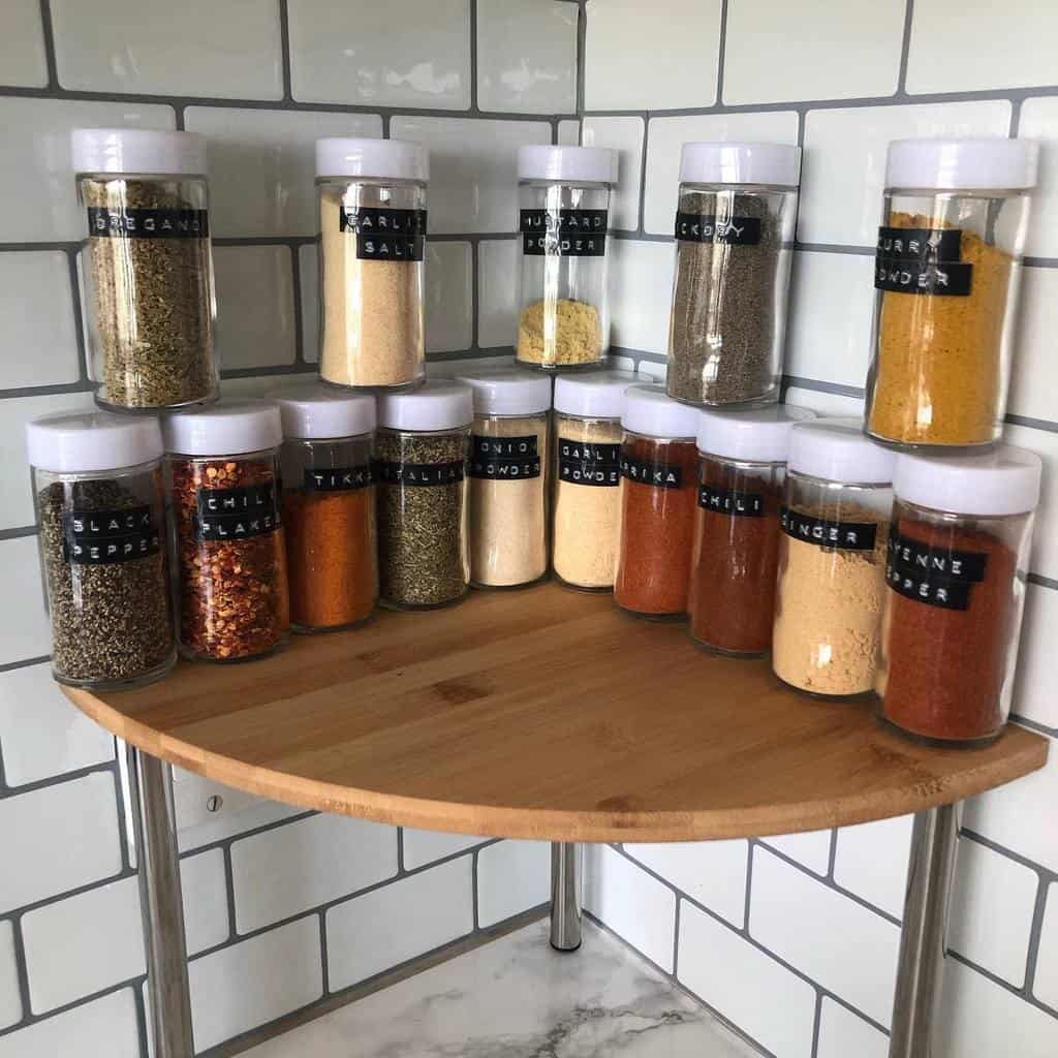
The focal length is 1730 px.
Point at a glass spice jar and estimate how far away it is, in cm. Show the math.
Position in the image: (946, 289)
Opposite edges: (928, 443), (966, 141)
Size in pixels = √((966 - 928)² + (443 - 141)²) = 304 px
True size ≈ 10.3 cm
Depth = focal length · true size / size in pixels = 1730 · 10.3 / 304 = 58.6 cm
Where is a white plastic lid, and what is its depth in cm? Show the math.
Position in the image: (962, 163)
Opposite edges: (885, 164), (1038, 161)
Size in pixels = √((1038 - 885)² + (164 - 161)²) = 153 px
True size ≈ 5.0 cm
Depth = focal length · true size / size in pixels = 1730 · 5.0 / 153 = 56.5 cm
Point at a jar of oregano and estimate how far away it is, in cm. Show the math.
Position in the image: (146, 268)
Opposite edges: (135, 130), (159, 409)
Size in pixels = √((159 - 135)² + (409 - 130)²) = 280 px
True size ≈ 10.0 cm
Depth = focal length · true size / size in pixels = 1730 · 10.0 / 280 = 61.8 cm
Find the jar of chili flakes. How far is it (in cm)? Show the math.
Position in the image: (227, 530)
Opposite edges: (223, 403), (234, 659)
Size in pixels = √((234 - 223)² + (659 - 403)²) = 256 px
True size ≈ 9.4 cm
Depth = focal length · true size / size in pixels = 1730 · 9.4 / 256 = 63.5 cm
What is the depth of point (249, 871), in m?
0.747
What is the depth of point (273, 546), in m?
0.641
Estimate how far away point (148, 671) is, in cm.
62.1
